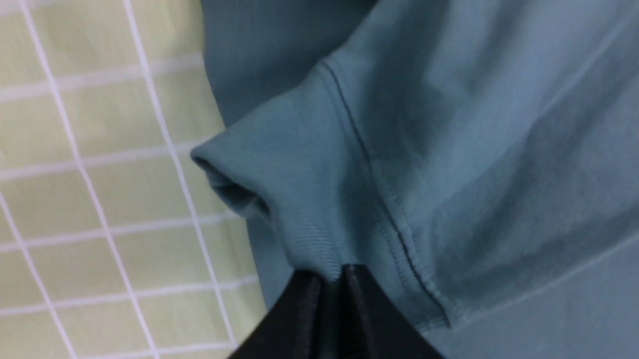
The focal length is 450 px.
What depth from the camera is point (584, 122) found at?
7.55 inches

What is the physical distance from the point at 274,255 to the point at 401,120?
85 mm

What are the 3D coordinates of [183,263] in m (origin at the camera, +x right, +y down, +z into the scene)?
(-0.070, 0.040, 0.230)

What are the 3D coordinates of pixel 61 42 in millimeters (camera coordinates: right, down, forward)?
(-116, -64, 202)

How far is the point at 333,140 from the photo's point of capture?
190 mm

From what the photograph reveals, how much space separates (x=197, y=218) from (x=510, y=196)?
0.15m

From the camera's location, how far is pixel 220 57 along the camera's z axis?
18.0 cm

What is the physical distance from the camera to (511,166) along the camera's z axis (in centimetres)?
20.0

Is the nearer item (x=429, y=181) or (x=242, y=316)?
(x=429, y=181)

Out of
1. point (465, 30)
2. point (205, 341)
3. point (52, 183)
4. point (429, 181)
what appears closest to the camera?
point (465, 30)

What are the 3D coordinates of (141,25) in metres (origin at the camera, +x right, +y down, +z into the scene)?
(-0.079, -0.070, 0.198)

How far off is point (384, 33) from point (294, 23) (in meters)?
0.04

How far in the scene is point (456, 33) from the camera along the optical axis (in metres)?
0.17

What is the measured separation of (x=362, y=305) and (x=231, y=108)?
0.12 meters

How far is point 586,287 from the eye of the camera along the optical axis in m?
0.22

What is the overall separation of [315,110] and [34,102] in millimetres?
133

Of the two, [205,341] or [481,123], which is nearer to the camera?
[481,123]

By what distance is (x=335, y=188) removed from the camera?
0.19 meters

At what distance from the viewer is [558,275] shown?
0.21 meters

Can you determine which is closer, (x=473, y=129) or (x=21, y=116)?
(x=473, y=129)

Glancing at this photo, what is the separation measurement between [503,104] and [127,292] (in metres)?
0.20

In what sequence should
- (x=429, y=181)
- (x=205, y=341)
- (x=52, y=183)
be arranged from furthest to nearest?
(x=205, y=341) → (x=52, y=183) → (x=429, y=181)

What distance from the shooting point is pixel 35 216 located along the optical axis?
8.91 inches
